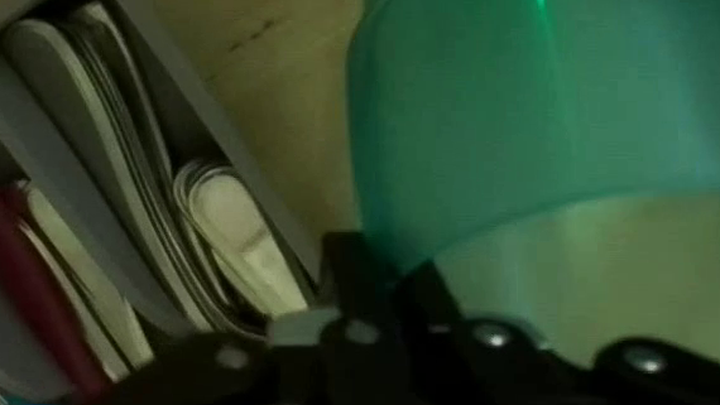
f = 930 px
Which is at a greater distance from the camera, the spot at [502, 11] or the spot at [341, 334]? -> My answer is the spot at [502, 11].
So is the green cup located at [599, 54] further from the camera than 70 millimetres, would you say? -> Yes
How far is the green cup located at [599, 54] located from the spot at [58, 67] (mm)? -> Around 189 millimetres.
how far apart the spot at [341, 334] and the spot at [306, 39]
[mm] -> It's about 199 millimetres.
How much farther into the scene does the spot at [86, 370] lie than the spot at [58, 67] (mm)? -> The spot at [86, 370] sits 60 millimetres further back.
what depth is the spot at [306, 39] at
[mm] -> Depth: 312 millimetres.
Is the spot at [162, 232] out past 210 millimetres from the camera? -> Yes
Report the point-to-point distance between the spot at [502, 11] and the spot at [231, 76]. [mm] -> About 176 millimetres apart.
